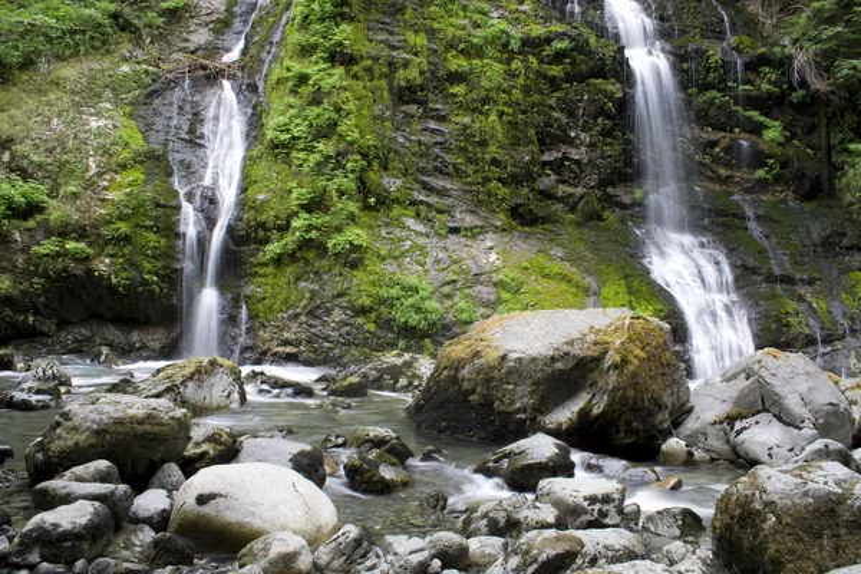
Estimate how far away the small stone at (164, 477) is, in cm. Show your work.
Opposite edges: (149, 480), (185, 480)
Physical size ≈ 29.4 cm
Size in pixels = 185 - 149 = 36 px
Focal length ≈ 690 px
Distance from the camera = focal length × physical size / size in pixels = 690 × 29.4 / 36 = 563.5 cm
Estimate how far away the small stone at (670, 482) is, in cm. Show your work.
Opposite edges: (656, 487), (680, 476)
Physical size ≈ 24.1 cm
Size in pixels = √((680 - 656)² + (487 - 476)²) = 26 px
Distance from the camera = focal length × physical size / size in pixels = 690 × 24.1 / 26 = 639.6 cm
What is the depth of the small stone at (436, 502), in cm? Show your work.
Opposite edges: (421, 501), (448, 501)
Physical size ≈ 21.7 cm
Size in pixels = 448 - 421 = 27 px
Distance from the camera = focal length × physical size / size in pixels = 690 × 21.7 / 27 = 554.6 cm
